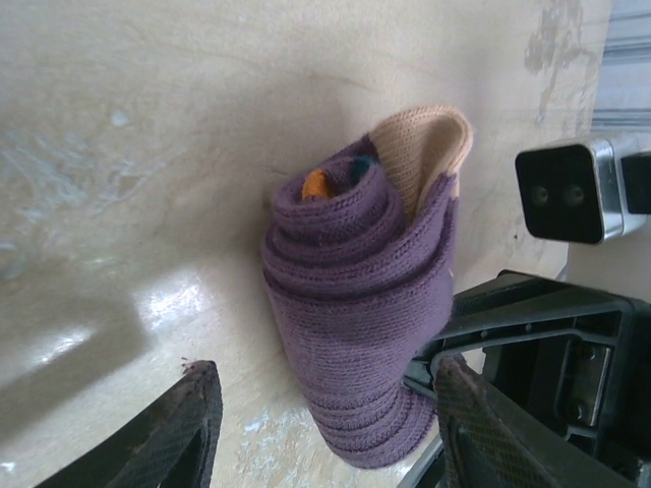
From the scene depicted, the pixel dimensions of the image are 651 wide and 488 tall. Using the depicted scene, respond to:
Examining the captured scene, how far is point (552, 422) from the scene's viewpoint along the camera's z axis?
144 millimetres

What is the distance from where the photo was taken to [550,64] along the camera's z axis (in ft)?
0.95

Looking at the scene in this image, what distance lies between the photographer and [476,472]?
0.249ft

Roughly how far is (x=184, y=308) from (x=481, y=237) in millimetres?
210

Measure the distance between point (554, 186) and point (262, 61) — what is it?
0.424 ft

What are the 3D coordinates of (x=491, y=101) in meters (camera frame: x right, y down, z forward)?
(0.099, -0.081, 0.229)

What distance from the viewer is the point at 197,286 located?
0.367ft

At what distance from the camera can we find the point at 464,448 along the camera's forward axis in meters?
0.08

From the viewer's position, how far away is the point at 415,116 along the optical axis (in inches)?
4.25

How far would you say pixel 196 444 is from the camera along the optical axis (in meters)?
0.08

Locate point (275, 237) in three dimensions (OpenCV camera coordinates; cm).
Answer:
(-1.3, -0.1, 11.2)

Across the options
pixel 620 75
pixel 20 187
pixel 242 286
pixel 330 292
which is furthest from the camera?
pixel 620 75

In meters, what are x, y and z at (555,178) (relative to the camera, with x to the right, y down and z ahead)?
(0.098, -0.026, 0.164)

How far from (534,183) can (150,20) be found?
160mm

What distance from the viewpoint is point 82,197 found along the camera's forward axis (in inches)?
3.39

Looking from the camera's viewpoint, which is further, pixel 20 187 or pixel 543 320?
pixel 543 320

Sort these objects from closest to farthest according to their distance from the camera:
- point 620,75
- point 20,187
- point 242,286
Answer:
point 20,187, point 242,286, point 620,75

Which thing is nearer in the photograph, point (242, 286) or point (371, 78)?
point (242, 286)

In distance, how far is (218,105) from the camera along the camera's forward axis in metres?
0.10

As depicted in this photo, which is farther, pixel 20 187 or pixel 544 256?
pixel 544 256

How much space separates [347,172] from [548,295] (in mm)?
96

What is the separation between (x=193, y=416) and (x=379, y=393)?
0.07m

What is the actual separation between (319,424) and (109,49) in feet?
0.41
